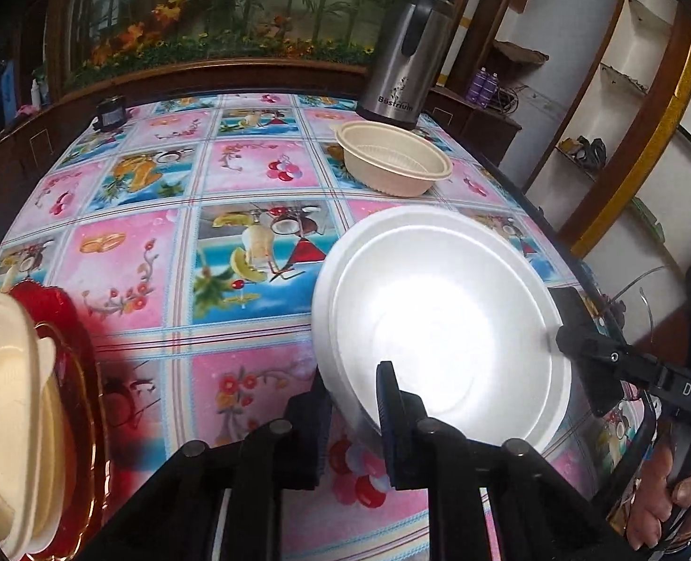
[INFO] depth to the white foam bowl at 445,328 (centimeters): 17
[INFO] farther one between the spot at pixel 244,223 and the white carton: not in view
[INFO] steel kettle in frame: yes
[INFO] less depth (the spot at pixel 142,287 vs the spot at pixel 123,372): spot at pixel 123,372
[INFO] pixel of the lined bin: lined bin not visible
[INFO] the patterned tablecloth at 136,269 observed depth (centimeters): 19
